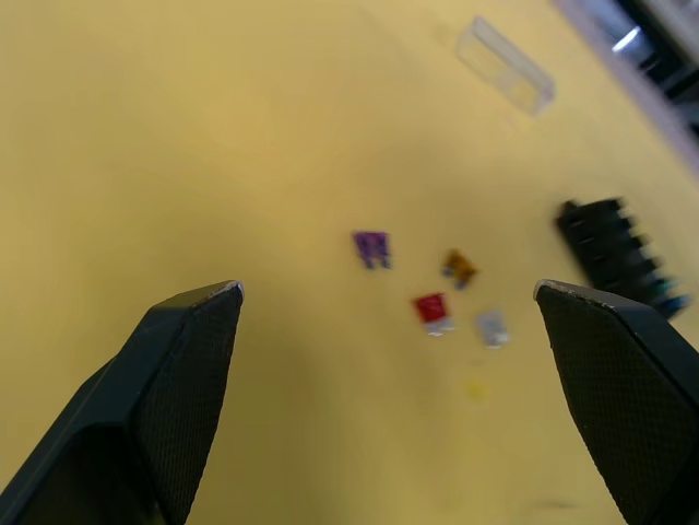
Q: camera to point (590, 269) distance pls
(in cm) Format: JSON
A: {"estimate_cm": 29.2}
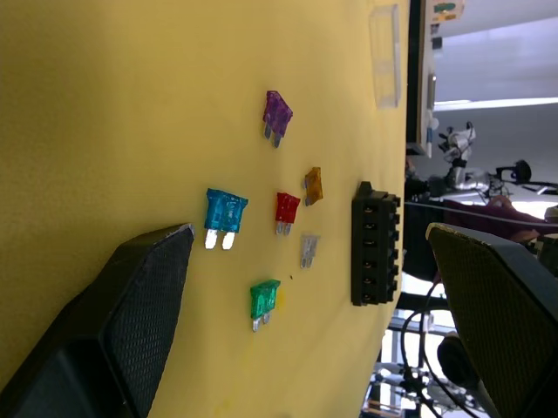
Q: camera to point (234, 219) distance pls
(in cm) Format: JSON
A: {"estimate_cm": 12.4}
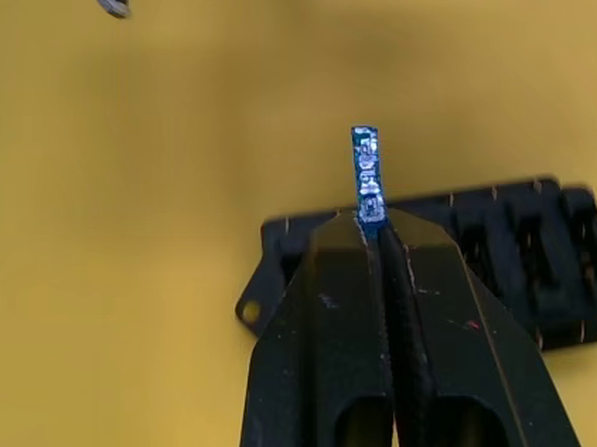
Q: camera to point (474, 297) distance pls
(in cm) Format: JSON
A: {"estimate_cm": 6.9}
